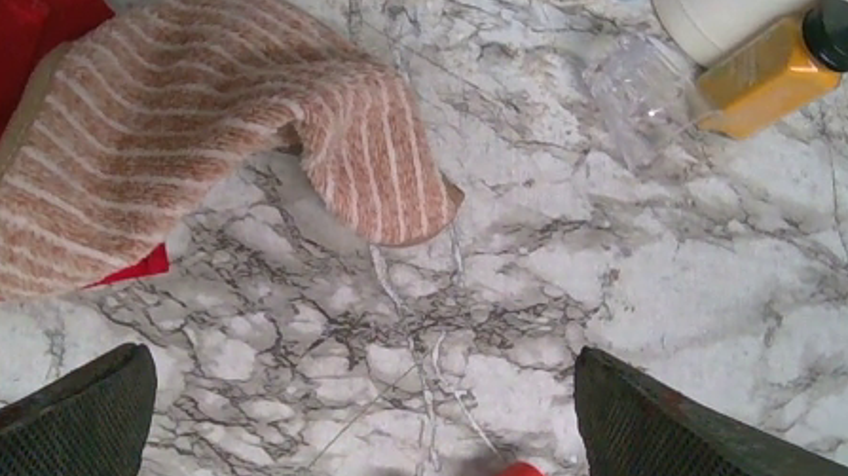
Q: lateral offset of the striped cloth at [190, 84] from the end effector's fingertips. Report lengths in millimeters. Digits only. Use signs: + is right.
-76

Measure the gap from the fingertips to the spice jar at [801, 55]. Report lengths in millimeters. Digits only.
423

Robot, how far forward along the tool axis is the striped cloth from your fingertips (millimeters)? Digits only.
204

